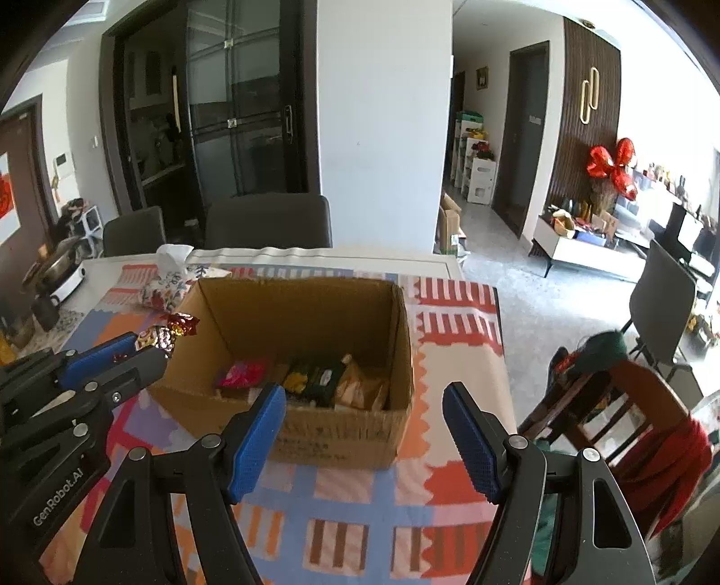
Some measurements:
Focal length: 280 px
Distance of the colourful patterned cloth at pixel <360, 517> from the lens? approximately 0.7 ft
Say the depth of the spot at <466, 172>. approximately 10.2 ft
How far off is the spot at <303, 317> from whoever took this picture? approximately 1.0 ft
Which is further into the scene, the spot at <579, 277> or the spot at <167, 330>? the spot at <579, 277>
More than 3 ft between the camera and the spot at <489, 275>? yes
